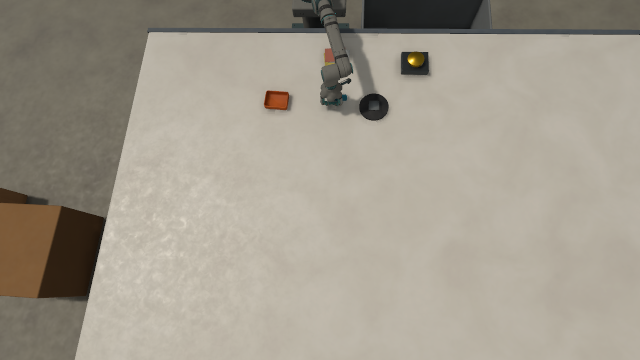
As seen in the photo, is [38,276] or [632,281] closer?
[632,281]

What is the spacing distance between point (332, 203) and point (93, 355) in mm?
1358

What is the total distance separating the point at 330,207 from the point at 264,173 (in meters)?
0.398

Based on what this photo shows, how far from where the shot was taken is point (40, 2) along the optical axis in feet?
11.540

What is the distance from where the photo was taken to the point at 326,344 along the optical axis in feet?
5.411

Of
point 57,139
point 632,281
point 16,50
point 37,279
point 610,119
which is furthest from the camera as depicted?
point 16,50

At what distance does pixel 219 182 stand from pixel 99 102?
200.3cm

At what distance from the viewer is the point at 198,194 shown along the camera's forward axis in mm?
1896

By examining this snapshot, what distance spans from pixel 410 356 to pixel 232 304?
861mm

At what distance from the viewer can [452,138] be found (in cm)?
188.3

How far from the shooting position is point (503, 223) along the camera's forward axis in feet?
5.723

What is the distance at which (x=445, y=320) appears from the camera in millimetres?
1642

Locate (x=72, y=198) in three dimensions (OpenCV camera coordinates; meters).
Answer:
(-2.018, 0.151, 2.915)

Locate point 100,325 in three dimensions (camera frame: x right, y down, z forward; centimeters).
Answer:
(-107.1, 71.0, 174.4)

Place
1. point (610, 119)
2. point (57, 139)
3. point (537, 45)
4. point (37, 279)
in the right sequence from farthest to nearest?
point (57, 139) → point (37, 279) → point (537, 45) → point (610, 119)

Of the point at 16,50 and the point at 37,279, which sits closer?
the point at 37,279

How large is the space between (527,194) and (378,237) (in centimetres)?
77.1

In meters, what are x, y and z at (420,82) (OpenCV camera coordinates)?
(0.559, -0.542, 1.987)

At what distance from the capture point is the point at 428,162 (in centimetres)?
185.6

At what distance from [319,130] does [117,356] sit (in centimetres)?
148.8

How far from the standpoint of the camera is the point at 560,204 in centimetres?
175.0

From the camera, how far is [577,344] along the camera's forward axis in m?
1.578

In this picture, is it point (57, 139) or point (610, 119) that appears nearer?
point (610, 119)
